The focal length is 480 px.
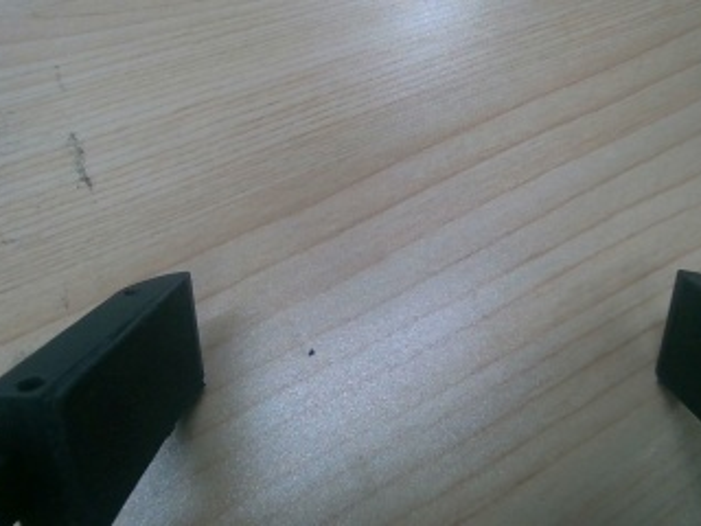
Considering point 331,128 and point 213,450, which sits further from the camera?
point 331,128

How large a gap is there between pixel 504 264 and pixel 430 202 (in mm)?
25

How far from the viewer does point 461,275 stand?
0.376 ft

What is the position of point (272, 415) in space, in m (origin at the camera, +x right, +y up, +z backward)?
(-0.017, -0.033, -0.103)

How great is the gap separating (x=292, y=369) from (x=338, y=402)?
0.013 meters

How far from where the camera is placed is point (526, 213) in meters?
0.121

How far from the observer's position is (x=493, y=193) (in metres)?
0.124

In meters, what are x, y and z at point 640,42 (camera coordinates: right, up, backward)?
(0.093, 0.070, -0.145)

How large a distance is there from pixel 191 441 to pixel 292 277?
42 millimetres

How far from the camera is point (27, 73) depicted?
15.4 cm

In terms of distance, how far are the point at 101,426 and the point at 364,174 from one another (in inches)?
3.48

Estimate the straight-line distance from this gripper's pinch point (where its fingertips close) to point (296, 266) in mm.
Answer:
31

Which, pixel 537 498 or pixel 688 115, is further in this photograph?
pixel 688 115

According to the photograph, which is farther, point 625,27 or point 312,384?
point 625,27

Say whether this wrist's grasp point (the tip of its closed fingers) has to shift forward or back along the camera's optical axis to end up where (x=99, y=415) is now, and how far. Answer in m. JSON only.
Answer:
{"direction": "back", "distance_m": 0.051}

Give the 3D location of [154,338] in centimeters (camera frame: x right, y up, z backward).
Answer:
(-3.0, -1.2, -7.4)

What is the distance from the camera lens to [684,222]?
0.117 meters

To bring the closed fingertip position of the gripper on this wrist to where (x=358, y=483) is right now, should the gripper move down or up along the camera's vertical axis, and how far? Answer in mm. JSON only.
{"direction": "down", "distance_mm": 37}

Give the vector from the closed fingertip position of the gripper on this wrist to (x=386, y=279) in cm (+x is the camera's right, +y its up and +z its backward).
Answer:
(-0.8, 0.4, -0.3)

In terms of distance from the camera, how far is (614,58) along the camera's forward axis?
0.143 m

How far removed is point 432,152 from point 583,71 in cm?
5.7

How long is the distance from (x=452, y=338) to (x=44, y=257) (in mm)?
103

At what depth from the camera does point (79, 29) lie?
16.2 cm

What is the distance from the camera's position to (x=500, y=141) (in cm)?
13.2

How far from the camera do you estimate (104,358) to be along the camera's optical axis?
6.2cm
